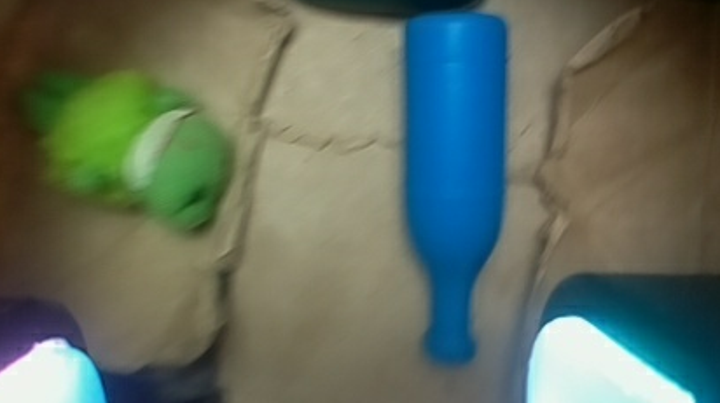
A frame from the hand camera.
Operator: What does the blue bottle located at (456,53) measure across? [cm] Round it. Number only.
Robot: 3
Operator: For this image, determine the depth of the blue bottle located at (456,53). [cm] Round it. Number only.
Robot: 17
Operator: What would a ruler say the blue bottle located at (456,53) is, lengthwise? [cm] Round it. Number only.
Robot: 11
